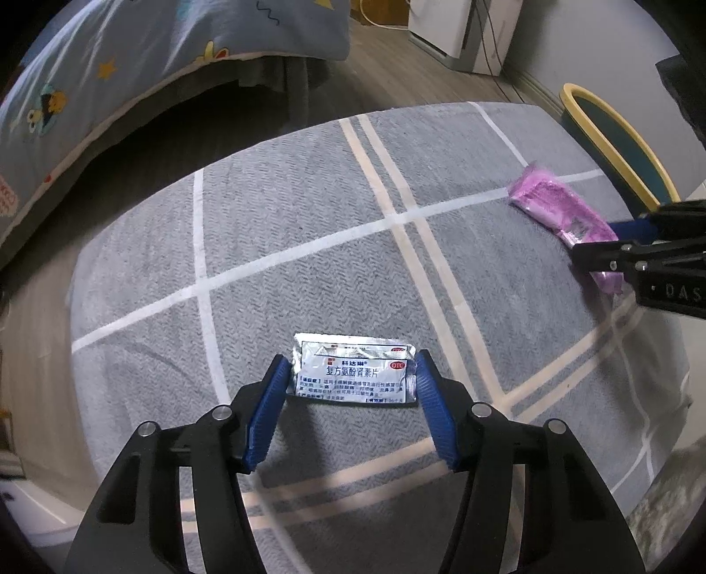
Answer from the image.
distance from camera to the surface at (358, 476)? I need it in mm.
106
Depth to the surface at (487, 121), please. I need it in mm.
189
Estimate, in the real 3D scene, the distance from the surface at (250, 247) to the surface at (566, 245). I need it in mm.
211
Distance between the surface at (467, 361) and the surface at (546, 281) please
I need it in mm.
78
